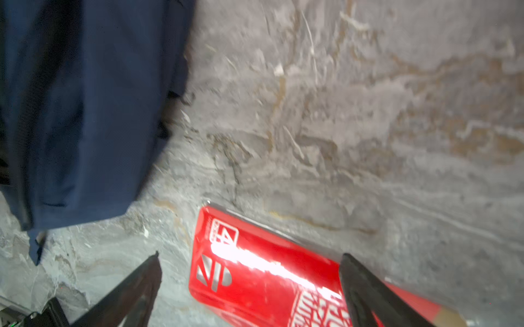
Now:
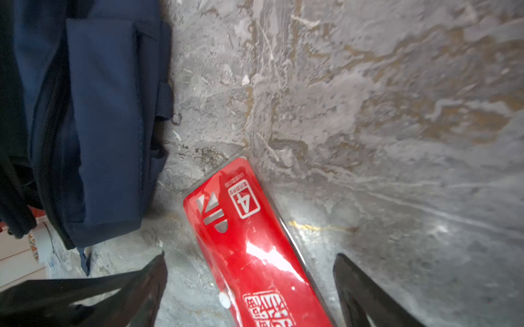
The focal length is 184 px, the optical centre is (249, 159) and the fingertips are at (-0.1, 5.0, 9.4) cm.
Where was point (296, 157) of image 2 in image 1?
[323, 156]
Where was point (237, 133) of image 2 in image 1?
[260, 124]
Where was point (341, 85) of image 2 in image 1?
[381, 93]
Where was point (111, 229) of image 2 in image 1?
[92, 215]
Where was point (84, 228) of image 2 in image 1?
[61, 212]
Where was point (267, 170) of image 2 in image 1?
[289, 166]
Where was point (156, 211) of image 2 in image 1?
[145, 196]
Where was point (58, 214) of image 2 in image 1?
[29, 191]
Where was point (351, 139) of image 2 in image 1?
[382, 146]
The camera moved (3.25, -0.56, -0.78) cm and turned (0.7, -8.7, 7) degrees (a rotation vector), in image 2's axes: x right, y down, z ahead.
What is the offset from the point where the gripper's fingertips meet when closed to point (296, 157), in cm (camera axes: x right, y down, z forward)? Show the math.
In image 1: (323, 156)
Lens distortion: small
Corrected for the turn = (323, 156) rotated by (-0.7, 8.7, -7) degrees = (357, 147)
Parallax in x = 357 − 296 = 61 px
Pixels from centre = 357 − 249 = 108 px
Depth = (focal length × move right − pixels from centre × move ahead) / parallax = (184 × 3.25 − 108 × (-0.78)) / 61 = (598 − (-84.24)) / 61 = 682.24 / 61 = 11.2 cm
Right of the camera = (x − centre x) × depth / focal length = (296 − 249) × 11.2 / 184 = 2.9 cm
Down from the camera = (y − centre y) × depth / focal length = (157 − 159) × 11.2 / 184 = -0.1 cm
From the fingertips = (right, down, depth) − fingertips = (2.9, -0.1, 11.2) − (-0.1, 5.0, 9.4) = (3.0, -5.1, 1.8) cm
If I closed now, would that point be between the fingertips? no
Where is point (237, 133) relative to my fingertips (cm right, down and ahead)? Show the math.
In image 1: (260, 124)
Lens distortion: small
Corrected for the turn = (260, 124) rotated by (-0.7, 8.7, -7) degrees = (284, 123)
Parallax in x = 284 − 237 = 47 px
Pixels from centre = 284 − 249 = 35 px
Depth = (focal length × move right − pixels from centre × move ahead) / parallax = (184 × 3.25 − 35 × (-0.78)) / 47 = (598 − (-27.3)) / 47 = 625.3 / 47 = 13.3 cm
Right of the camera = (x − centre x) × depth / focal length = (237 − 249) × 13.3 / 184 = -0.9 cm
Down from the camera = (y − centre y) × depth / focal length = (133 − 159) × 13.3 / 184 = -1.9 cm
From the fingertips = (right, down, depth) − fingertips = (-0.9, -1.9, 13.3) − (-0.1, 5.0, 9.4) = (-0.8, -6.9, 3.9) cm
If I closed now, would that point be between the fingertips? no
